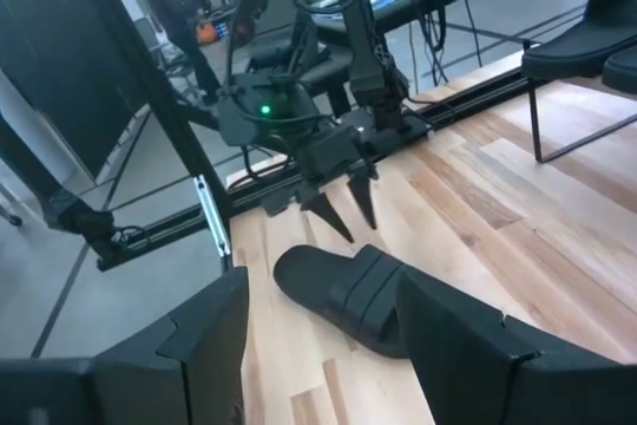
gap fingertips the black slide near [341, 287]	34.2 centimeters.
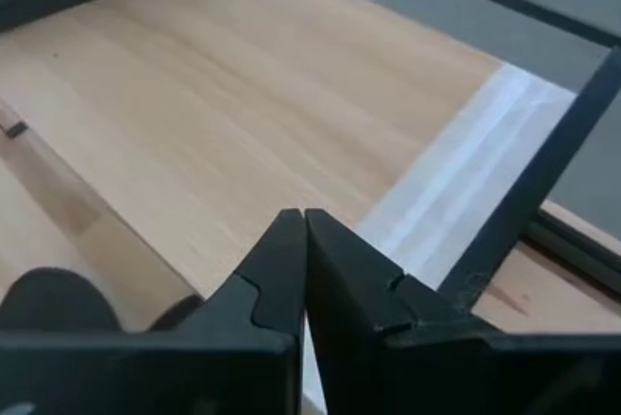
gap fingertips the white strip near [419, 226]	12.2 centimeters.
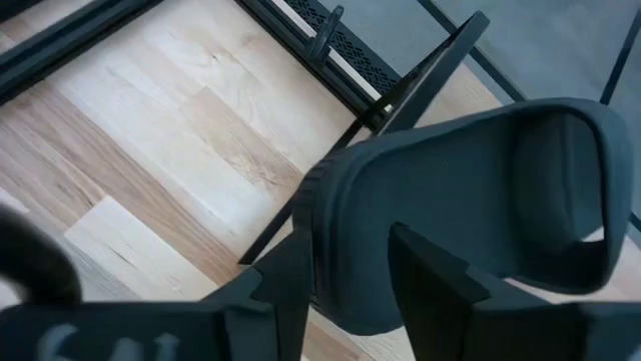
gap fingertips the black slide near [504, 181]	10.1 centimeters.
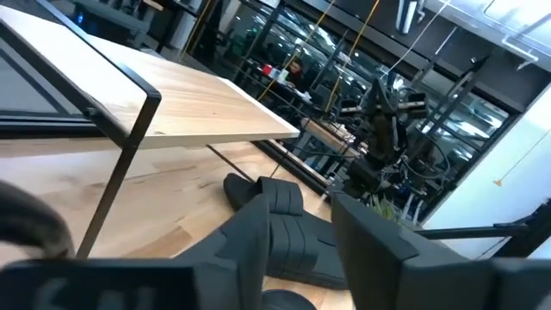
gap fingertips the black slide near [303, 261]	29.8 centimeters.
